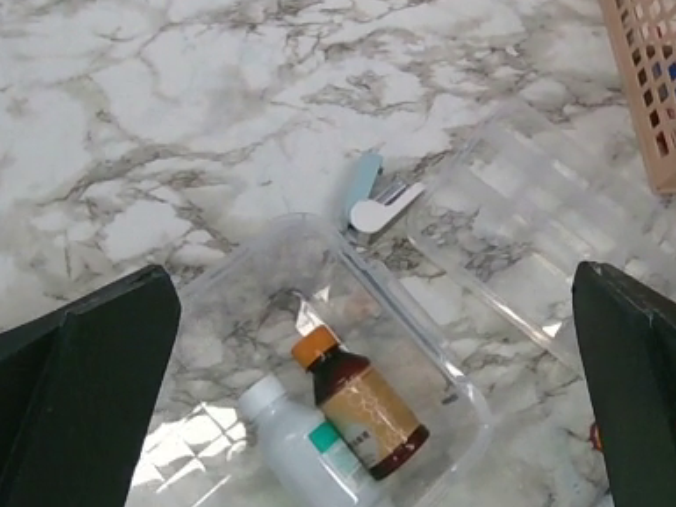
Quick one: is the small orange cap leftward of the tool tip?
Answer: yep
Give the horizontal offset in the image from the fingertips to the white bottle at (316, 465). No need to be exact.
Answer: 45 mm left
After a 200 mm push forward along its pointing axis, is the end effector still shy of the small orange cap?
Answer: nope
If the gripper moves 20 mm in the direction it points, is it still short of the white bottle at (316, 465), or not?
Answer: yep
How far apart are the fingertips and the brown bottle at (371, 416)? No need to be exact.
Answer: approximately 292 mm
